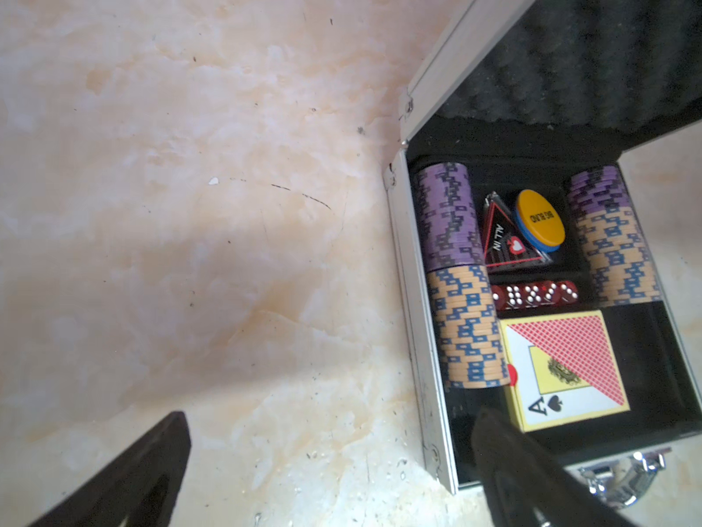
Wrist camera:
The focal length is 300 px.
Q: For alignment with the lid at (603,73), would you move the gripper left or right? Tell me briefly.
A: Right!
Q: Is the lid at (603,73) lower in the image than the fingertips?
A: No.
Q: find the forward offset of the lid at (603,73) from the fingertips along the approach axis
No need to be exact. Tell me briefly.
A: 0.14 meters.
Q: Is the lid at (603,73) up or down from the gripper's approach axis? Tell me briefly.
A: Shift up.
